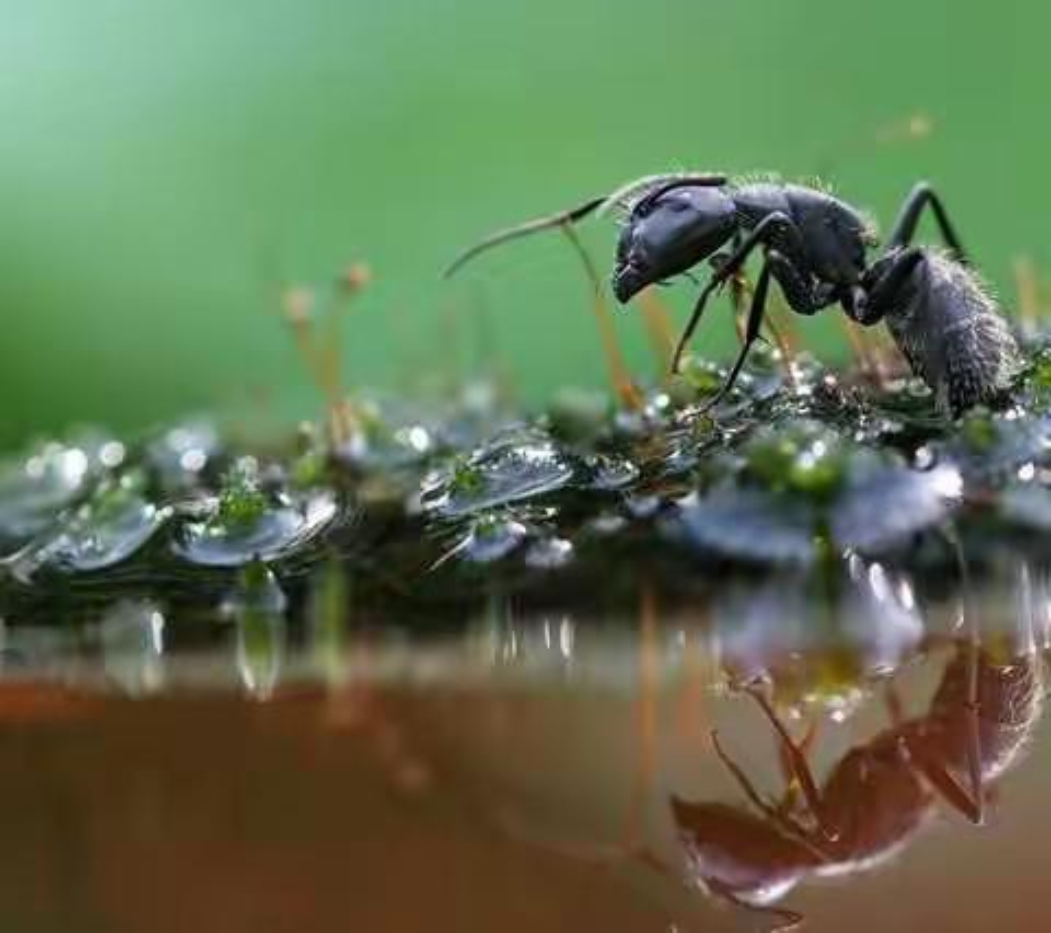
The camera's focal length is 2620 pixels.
The overall length of the black ant at (806, 268) works out to 0.012 m.
The estimated depth of the black ant at (806, 268) from the camera is 0.061 m.
